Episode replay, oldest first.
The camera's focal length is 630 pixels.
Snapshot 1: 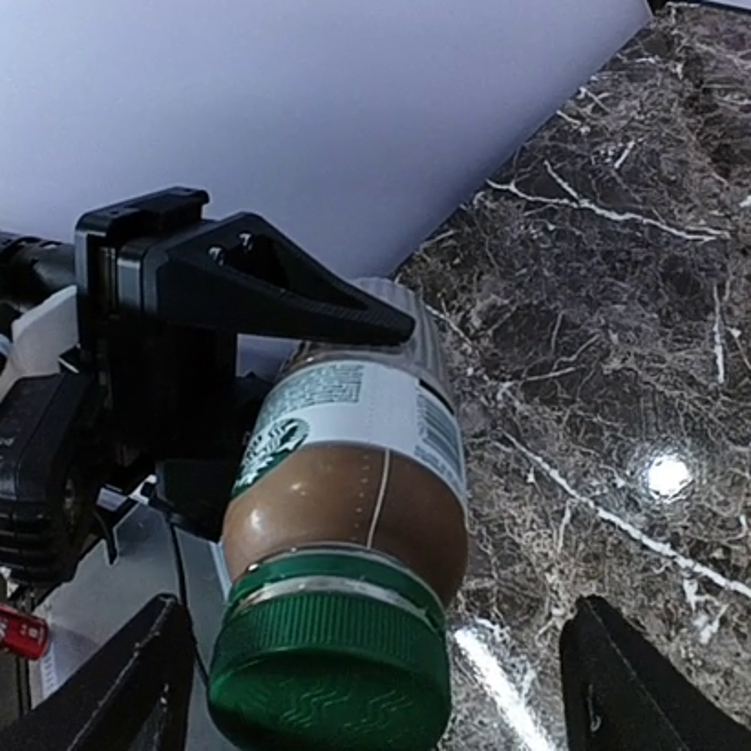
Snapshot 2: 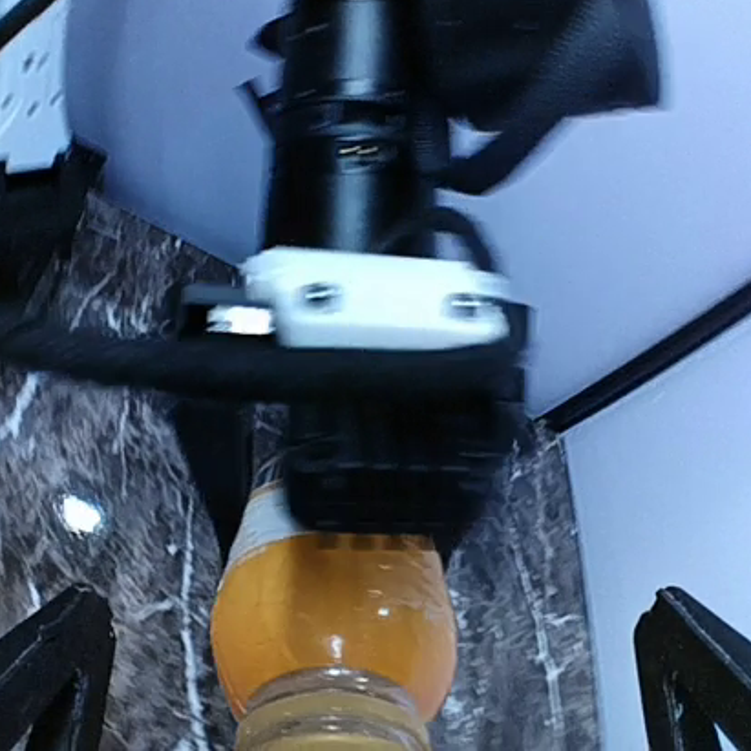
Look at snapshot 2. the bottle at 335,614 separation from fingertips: 3.1cm
